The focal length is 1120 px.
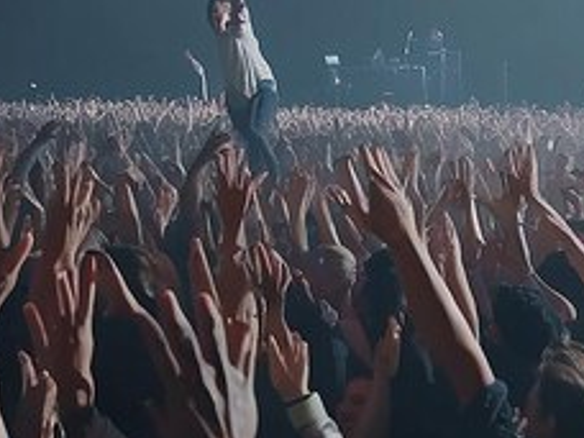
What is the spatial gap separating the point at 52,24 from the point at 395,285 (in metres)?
17.8

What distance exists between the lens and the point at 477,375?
2831mm

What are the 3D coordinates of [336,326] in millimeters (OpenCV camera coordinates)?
(142, 355, 3805)

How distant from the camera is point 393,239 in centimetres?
295

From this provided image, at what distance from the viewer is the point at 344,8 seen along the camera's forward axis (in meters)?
19.7

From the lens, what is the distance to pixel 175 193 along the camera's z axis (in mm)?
5725

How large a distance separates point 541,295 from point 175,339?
2.09 metres

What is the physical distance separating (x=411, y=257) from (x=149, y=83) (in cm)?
1797

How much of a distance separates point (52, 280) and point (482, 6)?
55.5 ft

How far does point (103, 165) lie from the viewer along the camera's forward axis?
7908mm

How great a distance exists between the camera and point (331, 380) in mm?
3583

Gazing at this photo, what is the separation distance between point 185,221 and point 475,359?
7.19 feet

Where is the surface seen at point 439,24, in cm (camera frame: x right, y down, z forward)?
(244, -328, 1915)

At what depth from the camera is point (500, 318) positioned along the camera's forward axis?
10.9 feet

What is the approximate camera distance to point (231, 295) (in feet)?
8.86

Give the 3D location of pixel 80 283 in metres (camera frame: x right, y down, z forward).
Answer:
(-0.48, 0.14, 2.50)

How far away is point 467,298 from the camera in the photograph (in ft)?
11.0
